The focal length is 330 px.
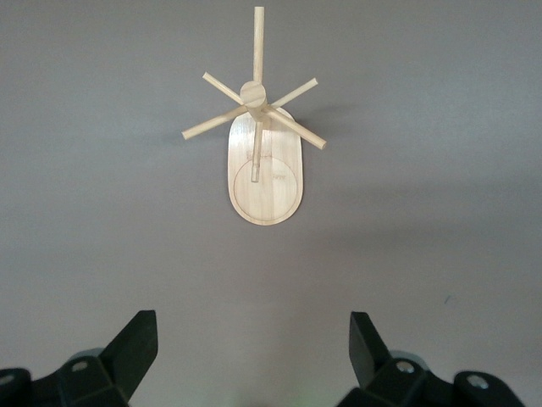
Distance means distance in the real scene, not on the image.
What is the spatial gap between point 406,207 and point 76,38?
0.675 metres

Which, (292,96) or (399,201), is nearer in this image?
(292,96)

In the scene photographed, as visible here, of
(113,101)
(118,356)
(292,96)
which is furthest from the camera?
(113,101)

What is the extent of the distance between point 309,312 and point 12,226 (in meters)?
0.606

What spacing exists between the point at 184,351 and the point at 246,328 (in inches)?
5.52

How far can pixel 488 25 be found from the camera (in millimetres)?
570

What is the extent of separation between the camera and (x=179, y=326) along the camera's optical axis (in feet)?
2.179

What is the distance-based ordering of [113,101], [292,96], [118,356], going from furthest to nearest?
[113,101], [292,96], [118,356]

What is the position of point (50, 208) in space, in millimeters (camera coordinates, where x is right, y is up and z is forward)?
(-430, -2, 627)

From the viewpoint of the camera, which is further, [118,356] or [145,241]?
[145,241]

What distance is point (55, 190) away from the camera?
621mm

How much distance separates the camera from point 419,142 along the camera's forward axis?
603 mm

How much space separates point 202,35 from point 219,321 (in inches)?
21.34

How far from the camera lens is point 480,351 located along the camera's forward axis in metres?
0.666

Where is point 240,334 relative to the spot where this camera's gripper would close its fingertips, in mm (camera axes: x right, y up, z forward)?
(-58, -197, 502)

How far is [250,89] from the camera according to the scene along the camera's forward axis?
0.314m

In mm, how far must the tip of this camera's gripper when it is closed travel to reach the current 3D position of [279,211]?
455

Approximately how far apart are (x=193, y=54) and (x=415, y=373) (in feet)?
1.996

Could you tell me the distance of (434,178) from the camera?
613 millimetres

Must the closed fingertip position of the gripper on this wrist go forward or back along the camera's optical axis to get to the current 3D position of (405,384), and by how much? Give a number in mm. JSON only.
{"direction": "back", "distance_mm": 67}

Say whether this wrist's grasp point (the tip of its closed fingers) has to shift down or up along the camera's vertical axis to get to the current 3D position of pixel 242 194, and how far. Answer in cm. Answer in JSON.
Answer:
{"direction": "up", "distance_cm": 8.6}

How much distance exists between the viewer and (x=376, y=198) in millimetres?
620

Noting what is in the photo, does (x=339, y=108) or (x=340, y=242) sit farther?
(x=340, y=242)

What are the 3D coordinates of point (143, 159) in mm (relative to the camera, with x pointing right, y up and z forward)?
(-243, 88, 612)

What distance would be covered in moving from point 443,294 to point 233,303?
1.372 ft

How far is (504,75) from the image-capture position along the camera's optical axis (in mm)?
583

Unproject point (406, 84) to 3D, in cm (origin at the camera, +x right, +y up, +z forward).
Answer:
(23.8, 22.1, 58.7)
